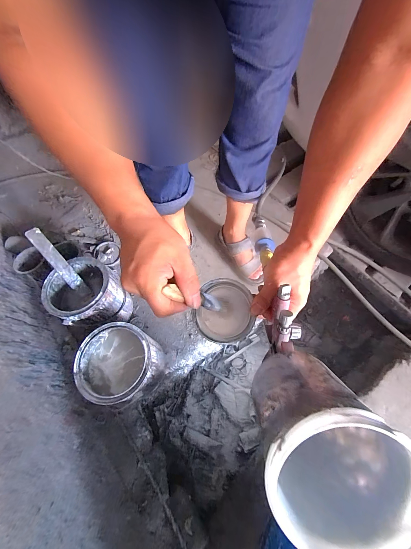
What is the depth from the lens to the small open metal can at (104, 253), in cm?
81.1
